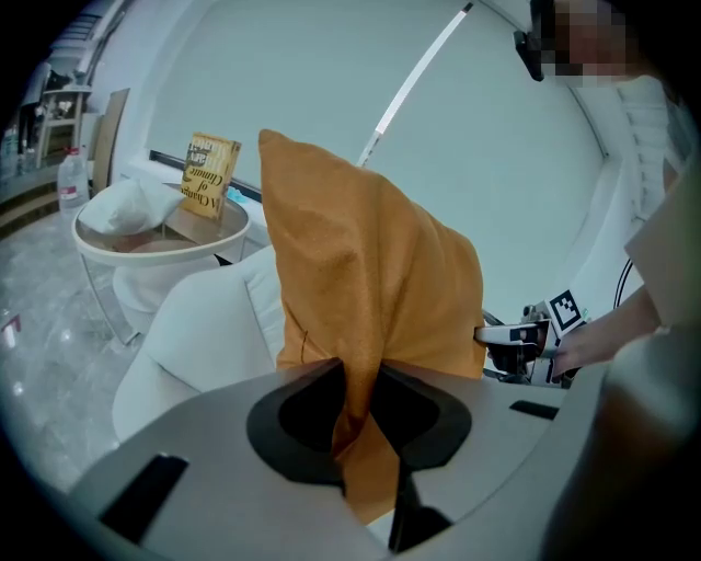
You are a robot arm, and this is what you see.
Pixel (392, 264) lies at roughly 10.2 cm from the camera.
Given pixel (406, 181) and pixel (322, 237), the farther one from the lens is pixel (406, 181).
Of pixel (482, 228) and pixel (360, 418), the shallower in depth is pixel (360, 418).
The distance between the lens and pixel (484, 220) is 78.6 cm.
